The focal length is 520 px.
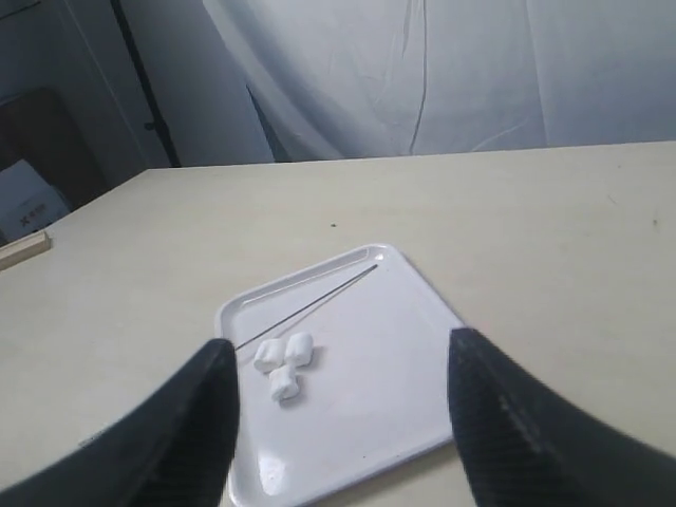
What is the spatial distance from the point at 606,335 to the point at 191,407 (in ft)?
1.173

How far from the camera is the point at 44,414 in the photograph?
0.470 m

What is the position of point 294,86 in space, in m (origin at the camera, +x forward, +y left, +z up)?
(1.128, 0.092, 0.315)

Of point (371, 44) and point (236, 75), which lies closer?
point (371, 44)

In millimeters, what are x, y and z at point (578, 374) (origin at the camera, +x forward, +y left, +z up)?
(348, -160, -94)

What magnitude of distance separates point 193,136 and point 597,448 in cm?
153.7

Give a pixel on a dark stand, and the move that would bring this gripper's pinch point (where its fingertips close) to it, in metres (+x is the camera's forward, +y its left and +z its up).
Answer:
(143,80), offset (1.049, 0.432, 0.370)

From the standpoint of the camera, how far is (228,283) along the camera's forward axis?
586mm

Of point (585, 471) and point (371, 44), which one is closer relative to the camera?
point (585, 471)

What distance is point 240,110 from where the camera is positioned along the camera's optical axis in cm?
135.6

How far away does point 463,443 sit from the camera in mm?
108

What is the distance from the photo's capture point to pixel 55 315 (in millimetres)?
640

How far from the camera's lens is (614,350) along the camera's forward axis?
0.357m

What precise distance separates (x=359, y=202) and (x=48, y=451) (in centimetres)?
42.3

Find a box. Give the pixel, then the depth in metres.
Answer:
(25, 195), 1.648 metres

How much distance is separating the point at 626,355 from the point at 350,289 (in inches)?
9.37

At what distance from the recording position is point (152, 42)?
138.5 centimetres

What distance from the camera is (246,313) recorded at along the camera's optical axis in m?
0.520

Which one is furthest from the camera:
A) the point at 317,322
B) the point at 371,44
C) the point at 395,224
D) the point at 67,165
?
the point at 67,165
